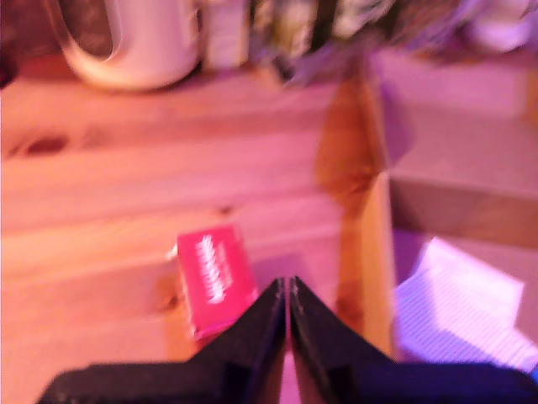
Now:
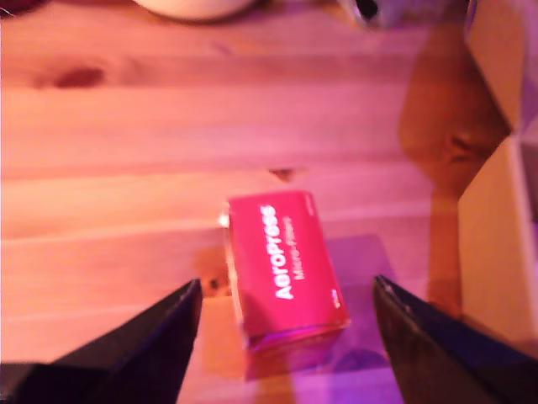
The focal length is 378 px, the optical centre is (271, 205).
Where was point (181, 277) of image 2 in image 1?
[147, 298]
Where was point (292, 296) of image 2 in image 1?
[225, 299]
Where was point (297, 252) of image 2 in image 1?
[228, 268]
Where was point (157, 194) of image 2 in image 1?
[121, 237]
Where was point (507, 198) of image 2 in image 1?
[380, 216]
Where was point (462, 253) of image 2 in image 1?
[363, 260]
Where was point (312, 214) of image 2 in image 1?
[238, 240]
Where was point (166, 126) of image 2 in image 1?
[125, 181]
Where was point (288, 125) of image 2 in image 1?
[227, 172]
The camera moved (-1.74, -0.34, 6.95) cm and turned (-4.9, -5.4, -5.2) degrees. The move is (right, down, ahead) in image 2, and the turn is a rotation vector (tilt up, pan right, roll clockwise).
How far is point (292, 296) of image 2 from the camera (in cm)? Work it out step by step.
Same point in image 1: (225, 299)
Lens distortion: small
Without the rotation = (225, 299) rotated by (4.9, 5.4, 5.2) degrees = (255, 262)
Parallax in x = 255 - 292 = -37 px
Pixels from centre = 255 - 271 = -16 px
Depth = (focal length · move right - pixels from centre · move ahead) / parallax = (378 · (-1.74) - (-16) · 6.95) / (-37) = (-657.72 - (-111.2)) / (-37) = -546.52 / (-37) = 14.8 cm
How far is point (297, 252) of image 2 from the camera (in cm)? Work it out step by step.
Same point in image 1: (228, 268)
Lens distortion: small
Without the rotation = (228, 268) rotated by (4.9, 5.4, 5.2) degrees = (260, 232)
Parallax in x = 260 - 297 = -37 px
Pixels from centre = 260 - 271 = -11 px
Depth = (focal length · move right - pixels from centre · move ahead) / parallax = (378 · (-1.74) - (-11) · 6.95) / (-37) = (-657.72 - (-76.45)) / (-37) = -581.27 / (-37) = 15.7 cm
